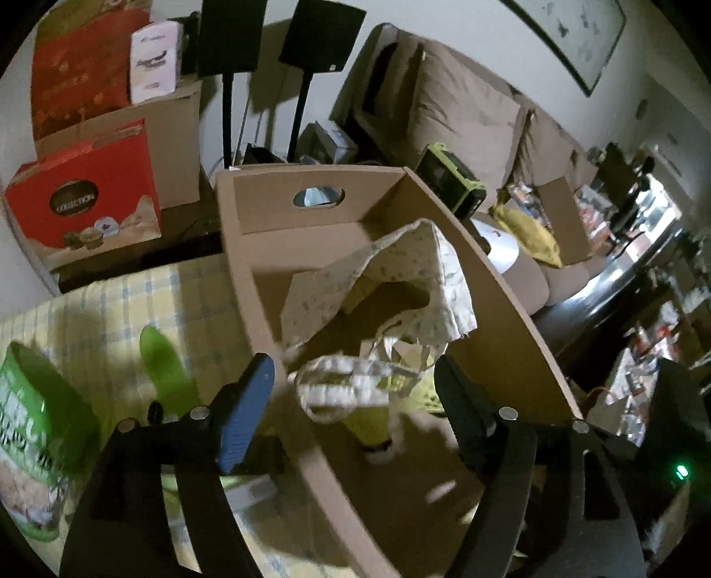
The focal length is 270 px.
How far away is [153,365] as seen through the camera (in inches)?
7.34

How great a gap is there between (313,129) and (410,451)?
1.000m

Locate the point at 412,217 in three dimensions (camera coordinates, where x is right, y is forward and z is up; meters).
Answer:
(0.073, 0.327, 0.086)

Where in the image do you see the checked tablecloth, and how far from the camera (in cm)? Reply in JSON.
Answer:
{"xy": [133, 306], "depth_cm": 20.8}

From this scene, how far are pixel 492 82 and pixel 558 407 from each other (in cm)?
109.7

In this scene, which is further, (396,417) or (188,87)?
(188,87)

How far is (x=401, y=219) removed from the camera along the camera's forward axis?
13.51 inches

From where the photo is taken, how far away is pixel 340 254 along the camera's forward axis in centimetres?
32.2

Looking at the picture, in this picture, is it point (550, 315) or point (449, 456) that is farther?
point (550, 315)

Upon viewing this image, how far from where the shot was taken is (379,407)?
194 mm

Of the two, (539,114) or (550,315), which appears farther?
(550,315)

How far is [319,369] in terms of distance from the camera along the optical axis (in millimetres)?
173

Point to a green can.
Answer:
(31, 449)

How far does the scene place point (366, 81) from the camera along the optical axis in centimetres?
73.3

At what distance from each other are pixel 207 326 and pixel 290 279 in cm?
9.9

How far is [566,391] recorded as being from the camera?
188 millimetres

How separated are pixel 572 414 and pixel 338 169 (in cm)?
35.0

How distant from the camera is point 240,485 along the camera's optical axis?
13.8cm

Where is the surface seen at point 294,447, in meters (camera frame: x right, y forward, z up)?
(-0.029, 0.116, -0.079)
